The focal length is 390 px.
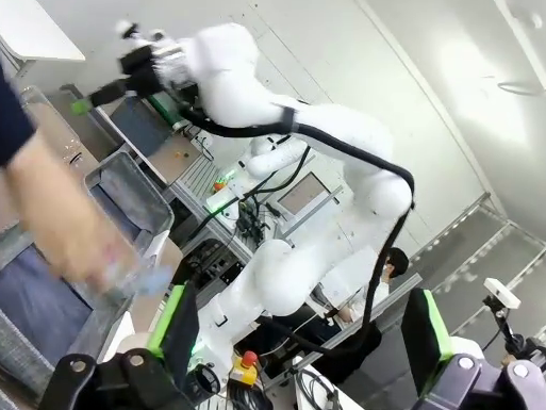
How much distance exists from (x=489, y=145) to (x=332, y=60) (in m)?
1.57

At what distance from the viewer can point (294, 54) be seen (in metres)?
3.10

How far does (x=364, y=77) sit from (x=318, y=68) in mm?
421

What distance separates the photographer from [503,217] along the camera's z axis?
130.65 inches

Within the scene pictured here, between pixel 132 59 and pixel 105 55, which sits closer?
pixel 132 59

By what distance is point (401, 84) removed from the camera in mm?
3255

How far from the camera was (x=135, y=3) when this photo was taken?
105.93 inches

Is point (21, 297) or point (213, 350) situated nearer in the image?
point (21, 297)

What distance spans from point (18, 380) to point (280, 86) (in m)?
3.10

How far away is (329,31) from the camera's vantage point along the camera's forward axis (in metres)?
3.06

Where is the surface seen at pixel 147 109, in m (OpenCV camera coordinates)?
(-0.609, -0.463, 1.768)

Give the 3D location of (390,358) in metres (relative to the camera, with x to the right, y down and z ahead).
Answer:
(0.945, 1.241, 2.864)

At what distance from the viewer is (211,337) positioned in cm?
92.2

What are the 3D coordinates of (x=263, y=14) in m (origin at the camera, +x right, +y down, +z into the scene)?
(-0.081, -1.588, 2.956)

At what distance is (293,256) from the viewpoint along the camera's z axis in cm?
87.1

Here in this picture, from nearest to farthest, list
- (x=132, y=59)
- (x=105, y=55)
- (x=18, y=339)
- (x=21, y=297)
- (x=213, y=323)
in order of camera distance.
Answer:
1. (x=18, y=339)
2. (x=21, y=297)
3. (x=132, y=59)
4. (x=213, y=323)
5. (x=105, y=55)

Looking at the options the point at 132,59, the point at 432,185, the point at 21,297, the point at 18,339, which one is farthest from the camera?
the point at 432,185

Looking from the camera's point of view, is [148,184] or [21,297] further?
[148,184]

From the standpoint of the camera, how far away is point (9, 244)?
19.27 inches

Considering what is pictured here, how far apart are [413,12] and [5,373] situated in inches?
126.41

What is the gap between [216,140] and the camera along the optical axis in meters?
2.59

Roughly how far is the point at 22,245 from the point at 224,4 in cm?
290.6

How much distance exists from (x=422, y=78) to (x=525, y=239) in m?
1.74
